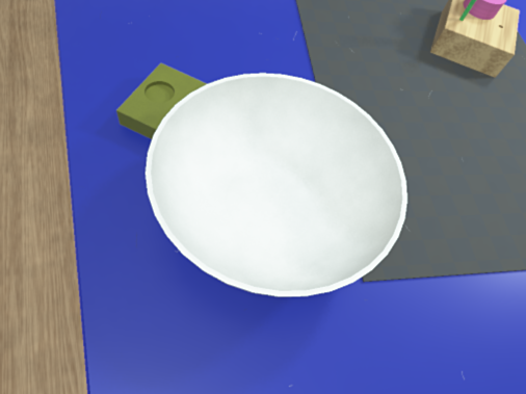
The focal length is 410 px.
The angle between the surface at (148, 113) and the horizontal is 0 deg.
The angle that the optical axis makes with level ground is 59 deg.
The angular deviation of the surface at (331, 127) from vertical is 37 deg.
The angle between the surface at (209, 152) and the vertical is 53 deg.
